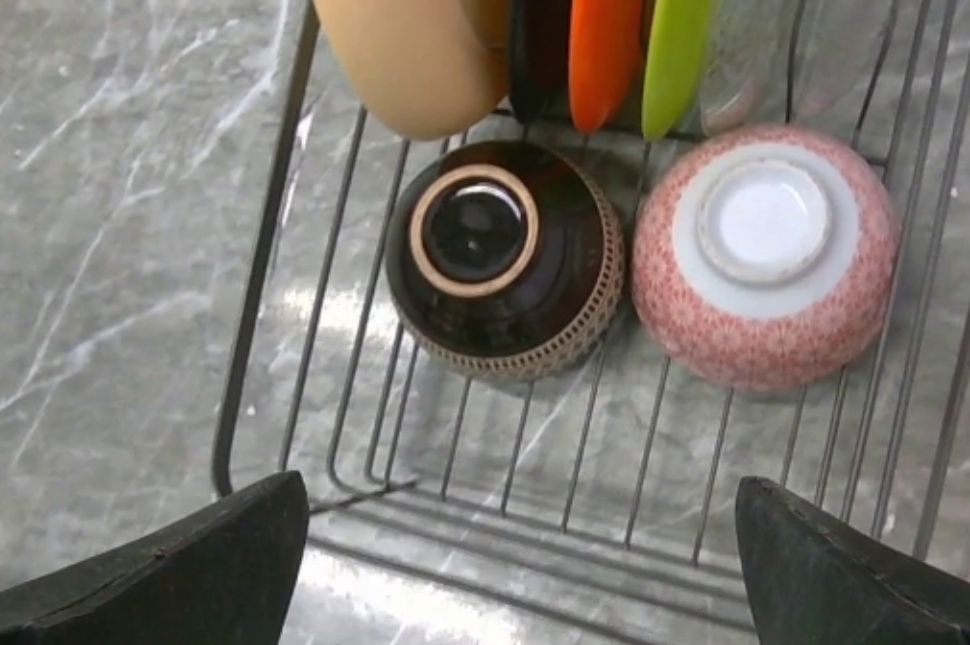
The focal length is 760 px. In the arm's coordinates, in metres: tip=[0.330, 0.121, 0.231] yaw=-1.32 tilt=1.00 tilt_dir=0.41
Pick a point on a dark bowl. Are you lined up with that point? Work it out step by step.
Dark bowl: at (504, 263)
Going straight down, the gripper lands at: (649, 483)
Gap right in the picture ≈ -0.046 m
Gap up in the picture ≈ 0.087 m
Picture right, in the arm's axes = (cos(yaw), sin(yaw)) = (cos(-1.32), sin(-1.32)) = (0.248, -0.969)
Picture up, in the arm's axes = (-sin(yaw), cos(yaw)) = (0.969, 0.248)
Move = gap right × picture right + gap up × picture up = -0.046 × (0.248, -0.969) + 0.087 × (0.969, 0.248) = (0.073, 0.066) m
New position = tip + move = (0.330, 0.121) + (0.073, 0.066) = (0.403, 0.187) m
Length of the move = √(0.073² + 0.066²) = 0.098 m
Lined up (within 0.02 m)? 0.098 ≥ 0.02, so no
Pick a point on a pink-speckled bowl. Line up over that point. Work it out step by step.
Pink-speckled bowl: at (769, 231)
Going straight down, the gripper lands at: (649, 483)
Gap right in the picture ≈ 0.055 m
Gap up in the picture ≈ 0.093 m
Picture right, in the arm's axes = (cos(yaw), sin(yaw)) = (cos(-1.32), sin(-1.32)) = (0.248, -0.969)
Picture up, in the arm's axes = (-sin(yaw), cos(yaw)) = (0.969, 0.248)
Move = gap right × picture right + gap up × picture up = 0.055 × (0.248, -0.969) + 0.093 × (0.969, 0.248) = (0.104, -0.030) m
New position = tip + move = (0.330, 0.121) + (0.104, -0.030) = (0.434, 0.091) m
Length of the move = √(0.104² + (-0.030)²) = 0.108 m
Lined up before the move (within 0.02 m)? 0.108 ≥ 0.02, so no
